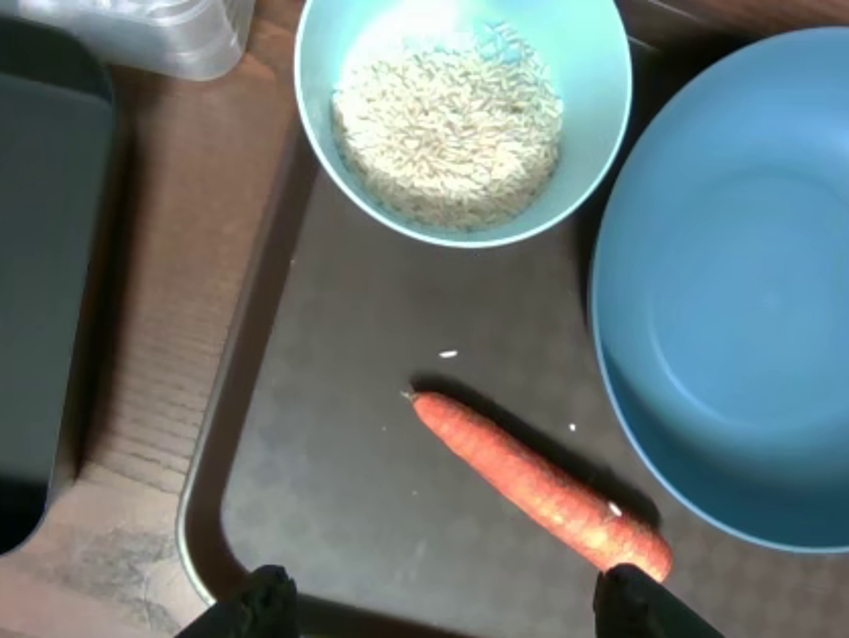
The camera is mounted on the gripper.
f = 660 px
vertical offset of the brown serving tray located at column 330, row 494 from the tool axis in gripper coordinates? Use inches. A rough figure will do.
4 down
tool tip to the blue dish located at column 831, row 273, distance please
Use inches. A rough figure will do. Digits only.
11
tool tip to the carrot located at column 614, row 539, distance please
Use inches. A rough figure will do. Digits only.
8
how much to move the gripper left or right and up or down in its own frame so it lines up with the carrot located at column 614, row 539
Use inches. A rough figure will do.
3 right; 4 down
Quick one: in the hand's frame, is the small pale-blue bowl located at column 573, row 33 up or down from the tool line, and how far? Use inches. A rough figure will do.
3 up
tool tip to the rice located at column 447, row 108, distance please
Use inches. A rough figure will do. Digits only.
8
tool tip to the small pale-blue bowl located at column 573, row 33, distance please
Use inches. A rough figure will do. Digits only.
9
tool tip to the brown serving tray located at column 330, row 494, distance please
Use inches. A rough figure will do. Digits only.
8
